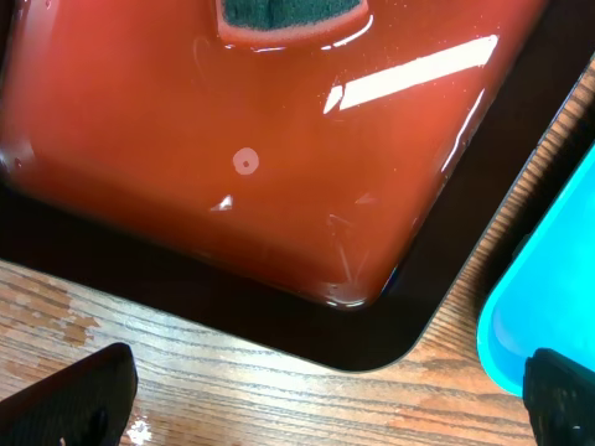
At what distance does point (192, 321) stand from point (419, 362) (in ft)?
0.416

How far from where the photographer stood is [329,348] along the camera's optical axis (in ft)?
0.545

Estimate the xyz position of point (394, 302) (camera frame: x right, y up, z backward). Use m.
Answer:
(0.043, -0.036, -0.176)

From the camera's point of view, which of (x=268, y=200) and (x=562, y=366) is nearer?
(x=562, y=366)

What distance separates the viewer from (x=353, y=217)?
0.176 m

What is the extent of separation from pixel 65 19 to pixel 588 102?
208mm

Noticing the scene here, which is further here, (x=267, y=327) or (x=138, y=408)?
(x=138, y=408)

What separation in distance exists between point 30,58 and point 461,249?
0.561 ft

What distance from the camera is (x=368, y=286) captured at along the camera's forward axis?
0.187 m

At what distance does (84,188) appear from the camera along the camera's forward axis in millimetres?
168

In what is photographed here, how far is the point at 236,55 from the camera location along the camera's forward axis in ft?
0.504

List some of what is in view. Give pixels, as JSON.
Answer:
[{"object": "dark green sponge", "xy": [293, 10]}]

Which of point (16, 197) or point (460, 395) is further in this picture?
point (460, 395)

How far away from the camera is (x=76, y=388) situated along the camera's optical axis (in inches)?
3.04

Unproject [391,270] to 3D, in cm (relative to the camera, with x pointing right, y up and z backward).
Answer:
(4.4, -2.2, -18.4)

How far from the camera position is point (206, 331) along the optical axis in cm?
20.2

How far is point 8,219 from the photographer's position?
15.4cm

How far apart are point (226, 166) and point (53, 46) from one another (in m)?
0.072
